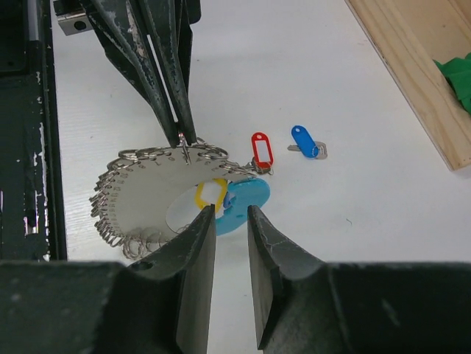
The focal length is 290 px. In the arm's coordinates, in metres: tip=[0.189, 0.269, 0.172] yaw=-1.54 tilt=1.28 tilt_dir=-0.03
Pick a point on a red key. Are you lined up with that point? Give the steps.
Red key: pixel (261, 149)
Going straight down, the gripper lands at: (202, 252)
Gap right in the image ≈ 0.067 m
Gap up in the image ≈ 0.125 m
Image right, in the arm's axes = (cos(yaw), sin(yaw)) = (cos(-1.54), sin(-1.54)) = (0.031, -1.000)
Image up, in the arm's axes = (-sin(yaw), cos(yaw)) = (1.000, 0.031)
Move = gap right * image right + gap up * image up = 0.067 * (0.031, -1.000) + 0.125 * (1.000, 0.031) = (0.127, -0.063) m
Target = tip + move = (0.189, 0.269) + (0.127, -0.063) = (0.316, 0.206) m
Distance to move = sqrt(0.127^2 + (-0.063)^2) = 0.142 m
Lined up (within 0.02 m)? 0.142 >= 0.02, so no
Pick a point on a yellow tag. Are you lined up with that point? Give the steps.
Yellow tag: pixel (210, 192)
Going straight down, the gripper lands at: (202, 252)
Gap right in the image ≈ -0.006 m (measured in the arm's xy plane; from this camera angle, the point appears right of the landing spot)
Gap up in the image ≈ 0.023 m
Image right, in the arm's axes = (cos(yaw), sin(yaw)) = (cos(-1.54), sin(-1.54)) = (0.031, -1.000)
Image up, in the arm's axes = (-sin(yaw), cos(yaw)) = (1.000, 0.031)
Move = gap right * image right + gap up * image up = -0.006 * (0.031, -1.000) + 0.023 * (1.000, 0.031) = (0.023, 0.007) m
Target = tip + move = (0.189, 0.269) + (0.023, 0.007) = (0.212, 0.276) m
Distance to move = sqrt(0.023^2 + 0.007^2) = 0.024 m
Lined up (within 0.02 m)? 0.024 >= 0.02, so no
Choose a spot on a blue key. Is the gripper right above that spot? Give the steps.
Blue key: pixel (302, 141)
Going straight down, the gripper lands at: (202, 252)
Gap right in the image ≈ 0.120 m
Gap up in the image ≈ 0.139 m
Image right, in the arm's axes = (cos(yaw), sin(yaw)) = (cos(-1.54), sin(-1.54)) = (0.031, -1.000)
Image up, in the arm's axes = (-sin(yaw), cos(yaw)) = (1.000, 0.031)
Move = gap right * image right + gap up * image up = 0.120 * (0.031, -1.000) + 0.139 * (1.000, 0.031) = (0.143, -0.116) m
Target = tip + move = (0.189, 0.269) + (0.143, -0.116) = (0.332, 0.153) m
Distance to move = sqrt(0.143^2 + (-0.116)^2) = 0.184 m
Lined up (within 0.02 m)? 0.184 >= 0.02, so no
